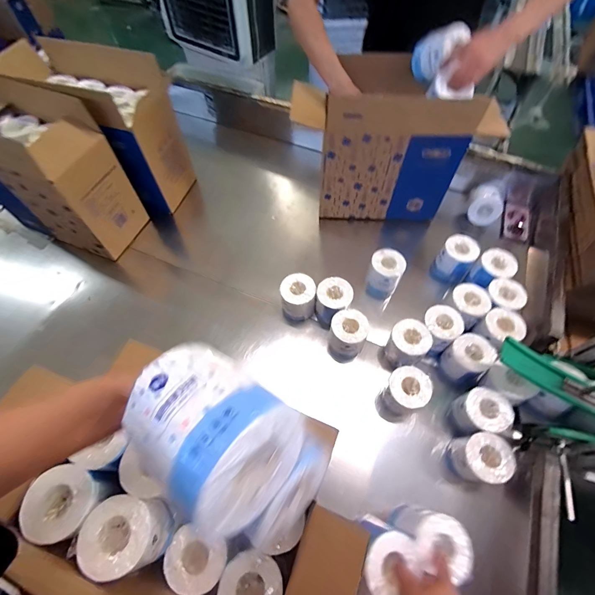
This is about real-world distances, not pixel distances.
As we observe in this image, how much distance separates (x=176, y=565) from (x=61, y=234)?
100.5 centimetres

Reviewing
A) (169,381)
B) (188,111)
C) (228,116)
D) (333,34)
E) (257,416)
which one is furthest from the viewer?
(333,34)

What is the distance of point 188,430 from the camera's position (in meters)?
0.209

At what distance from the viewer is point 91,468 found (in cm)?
49.6

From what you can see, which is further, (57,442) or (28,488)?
(28,488)

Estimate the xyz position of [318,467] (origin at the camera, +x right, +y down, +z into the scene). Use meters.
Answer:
(0.020, 0.165, 0.314)

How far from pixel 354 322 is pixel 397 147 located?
0.510m

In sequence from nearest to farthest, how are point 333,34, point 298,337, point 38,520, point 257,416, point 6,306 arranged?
point 257,416 → point 38,520 → point 298,337 → point 6,306 → point 333,34

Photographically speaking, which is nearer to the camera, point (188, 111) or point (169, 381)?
point (169, 381)

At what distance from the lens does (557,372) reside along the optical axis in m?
0.695

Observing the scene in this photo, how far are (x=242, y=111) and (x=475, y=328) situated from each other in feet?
5.059

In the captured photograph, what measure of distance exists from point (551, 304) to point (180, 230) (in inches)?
46.83

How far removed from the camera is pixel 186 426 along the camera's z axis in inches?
8.30

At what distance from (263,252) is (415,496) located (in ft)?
3.173

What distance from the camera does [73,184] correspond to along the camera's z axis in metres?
0.852

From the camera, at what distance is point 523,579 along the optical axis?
1.974 feet

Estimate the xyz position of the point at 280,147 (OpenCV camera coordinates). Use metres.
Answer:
(-0.094, -0.851, 1.838)

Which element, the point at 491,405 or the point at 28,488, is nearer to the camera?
the point at 28,488

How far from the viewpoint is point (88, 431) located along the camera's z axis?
324 mm

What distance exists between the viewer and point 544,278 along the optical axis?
37.02 inches

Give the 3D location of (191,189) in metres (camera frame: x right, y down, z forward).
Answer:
(-0.417, -0.425, 1.279)

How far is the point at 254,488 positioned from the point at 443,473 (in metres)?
0.713

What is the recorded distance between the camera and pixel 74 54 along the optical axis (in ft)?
3.329
